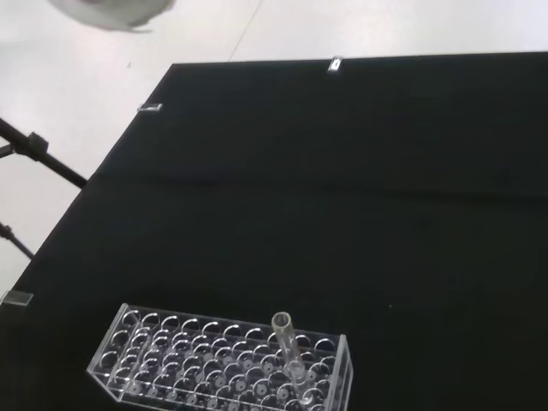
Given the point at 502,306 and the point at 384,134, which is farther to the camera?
the point at 384,134

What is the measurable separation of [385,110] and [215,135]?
0.280m

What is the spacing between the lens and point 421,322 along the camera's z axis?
0.566m

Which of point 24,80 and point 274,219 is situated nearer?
point 274,219

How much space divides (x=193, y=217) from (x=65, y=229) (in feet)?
0.648

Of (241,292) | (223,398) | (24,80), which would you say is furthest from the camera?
(24,80)

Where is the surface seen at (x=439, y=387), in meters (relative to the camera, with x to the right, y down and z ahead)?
(0.159, 0.177, 0.515)

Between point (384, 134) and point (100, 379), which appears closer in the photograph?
point (100, 379)

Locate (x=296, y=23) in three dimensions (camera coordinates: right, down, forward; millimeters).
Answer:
(54, -495, 1423)

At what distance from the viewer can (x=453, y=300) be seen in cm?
57.7

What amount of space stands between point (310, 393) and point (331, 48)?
993 mm

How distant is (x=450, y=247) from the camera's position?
0.625 m

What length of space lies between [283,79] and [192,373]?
58.1 centimetres

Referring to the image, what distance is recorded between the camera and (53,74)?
165.0cm

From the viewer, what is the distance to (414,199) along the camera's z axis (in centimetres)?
69.0

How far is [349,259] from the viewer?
2.104 feet

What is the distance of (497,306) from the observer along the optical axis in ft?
1.846

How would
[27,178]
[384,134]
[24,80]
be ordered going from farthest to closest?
1. [24,80]
2. [27,178]
3. [384,134]

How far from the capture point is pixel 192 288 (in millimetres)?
658

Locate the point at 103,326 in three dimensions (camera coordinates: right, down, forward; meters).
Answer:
(-0.213, 0.148, 0.646)

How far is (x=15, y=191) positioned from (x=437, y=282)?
3.922 ft

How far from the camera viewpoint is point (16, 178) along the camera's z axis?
1435 millimetres

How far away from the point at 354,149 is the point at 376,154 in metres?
0.036
